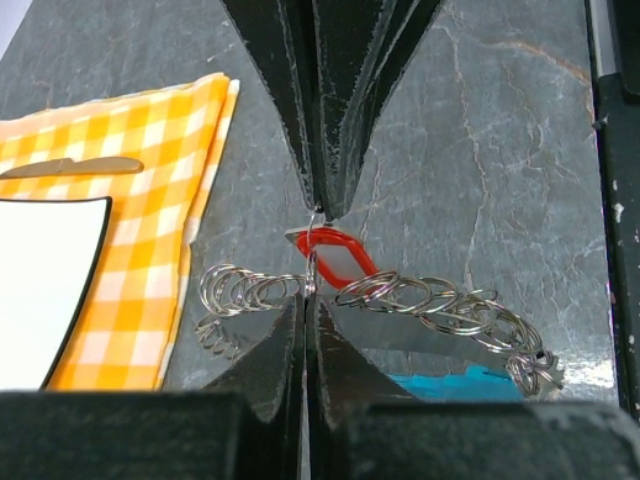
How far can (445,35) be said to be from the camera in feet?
1.226

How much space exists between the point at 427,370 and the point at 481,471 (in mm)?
251

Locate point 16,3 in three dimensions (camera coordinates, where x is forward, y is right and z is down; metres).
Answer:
(0.717, -0.456, -0.356)

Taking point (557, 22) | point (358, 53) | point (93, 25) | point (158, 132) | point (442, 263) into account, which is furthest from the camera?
point (93, 25)

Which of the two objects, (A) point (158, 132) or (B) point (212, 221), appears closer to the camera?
(B) point (212, 221)

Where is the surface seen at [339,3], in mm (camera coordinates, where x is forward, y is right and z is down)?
(88, 4, -43)

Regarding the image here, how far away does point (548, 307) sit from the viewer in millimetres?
262

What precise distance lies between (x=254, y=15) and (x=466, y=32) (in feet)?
1.049

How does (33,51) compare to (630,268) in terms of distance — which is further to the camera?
(33,51)

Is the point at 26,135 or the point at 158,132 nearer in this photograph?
the point at 158,132

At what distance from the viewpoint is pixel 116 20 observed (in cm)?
57.9

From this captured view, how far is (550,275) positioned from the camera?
269mm

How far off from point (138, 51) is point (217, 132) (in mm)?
196

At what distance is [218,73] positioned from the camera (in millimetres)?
433

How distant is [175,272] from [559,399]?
25.9cm

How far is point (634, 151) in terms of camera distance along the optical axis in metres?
0.281

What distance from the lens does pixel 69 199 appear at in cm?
42.8

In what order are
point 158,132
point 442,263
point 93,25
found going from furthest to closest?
point 93,25 > point 158,132 > point 442,263

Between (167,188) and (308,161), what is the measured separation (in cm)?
29.8

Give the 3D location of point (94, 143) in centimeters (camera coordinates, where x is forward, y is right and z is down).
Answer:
(47.7, -22.5, -9.6)

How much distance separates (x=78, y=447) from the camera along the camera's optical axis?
3.1 centimetres

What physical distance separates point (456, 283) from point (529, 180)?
7.9 centimetres

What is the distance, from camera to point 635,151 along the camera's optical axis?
28.0cm
